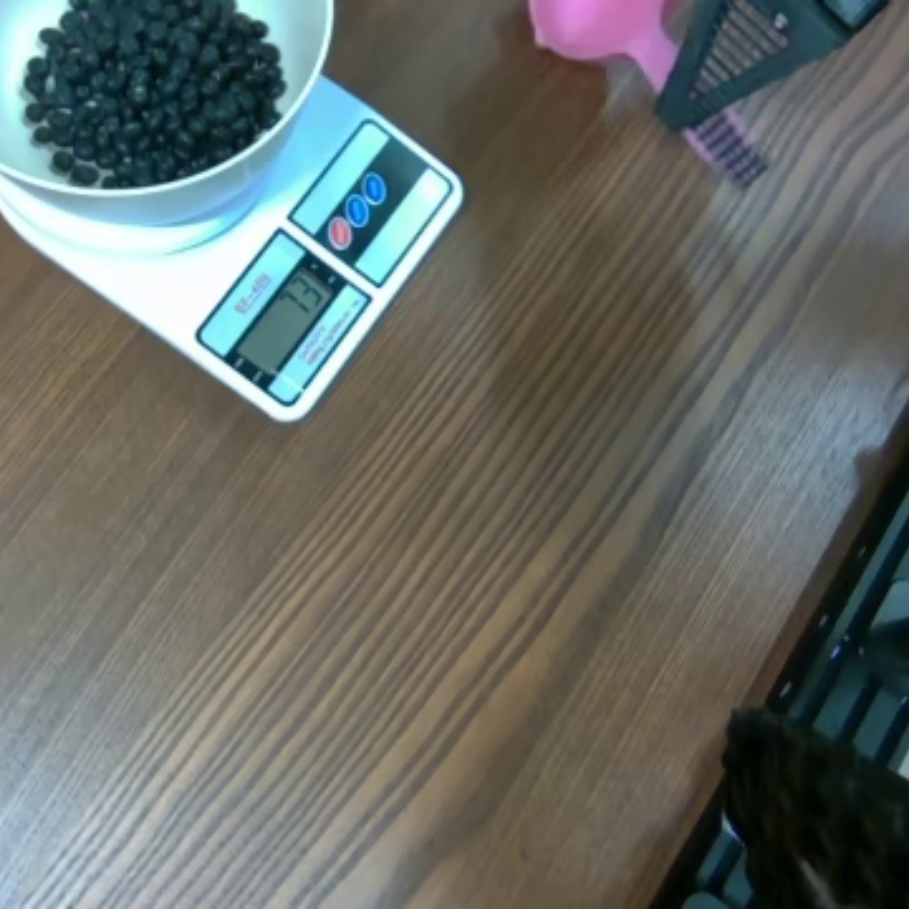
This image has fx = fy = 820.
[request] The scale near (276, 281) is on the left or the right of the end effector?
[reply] Left.
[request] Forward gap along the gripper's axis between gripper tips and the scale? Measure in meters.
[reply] About 0.308 metres.
